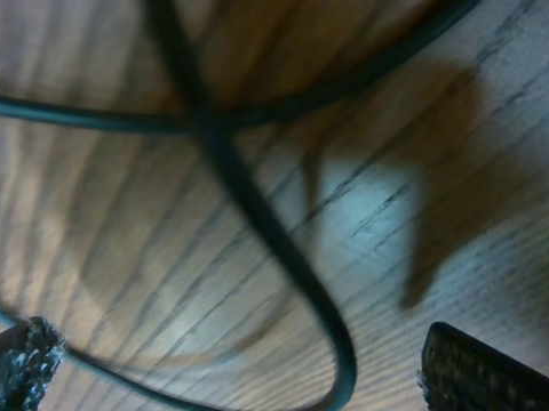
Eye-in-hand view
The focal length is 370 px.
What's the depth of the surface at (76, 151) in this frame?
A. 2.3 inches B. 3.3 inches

B. 3.3 inches

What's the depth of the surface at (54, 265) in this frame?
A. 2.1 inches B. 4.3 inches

B. 4.3 inches

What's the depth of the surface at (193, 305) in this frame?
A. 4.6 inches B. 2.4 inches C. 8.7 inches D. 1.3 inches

A. 4.6 inches

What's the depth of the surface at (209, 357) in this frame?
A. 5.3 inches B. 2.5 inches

A. 5.3 inches

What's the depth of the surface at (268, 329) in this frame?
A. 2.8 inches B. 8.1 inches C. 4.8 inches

C. 4.8 inches

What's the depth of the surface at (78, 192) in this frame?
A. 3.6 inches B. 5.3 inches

A. 3.6 inches

